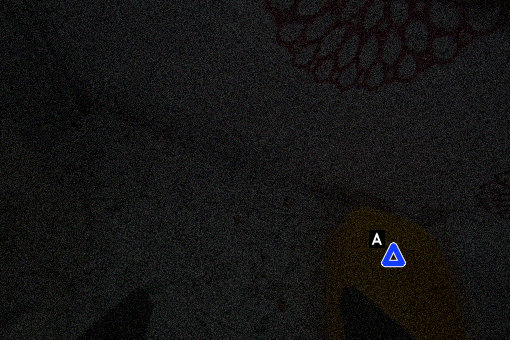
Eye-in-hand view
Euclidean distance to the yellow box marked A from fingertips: 35 cm
